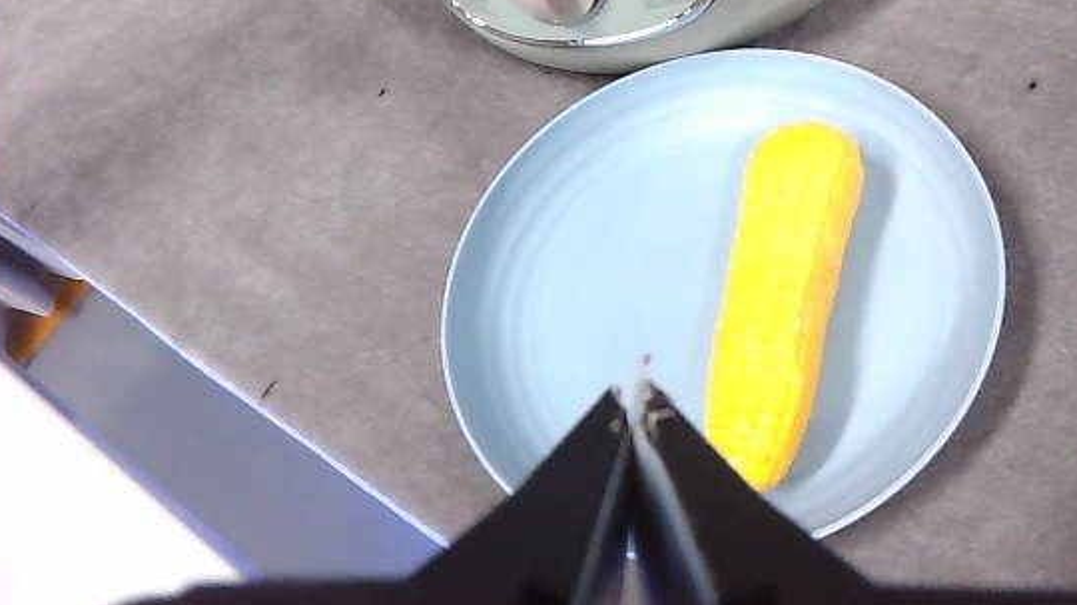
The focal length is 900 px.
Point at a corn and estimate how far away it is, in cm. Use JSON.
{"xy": [802, 178], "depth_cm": 30.6}
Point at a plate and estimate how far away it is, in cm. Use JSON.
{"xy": [593, 246], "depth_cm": 36.1}
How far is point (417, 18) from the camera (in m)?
0.475
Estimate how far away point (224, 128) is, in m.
0.474
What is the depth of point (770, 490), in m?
0.290
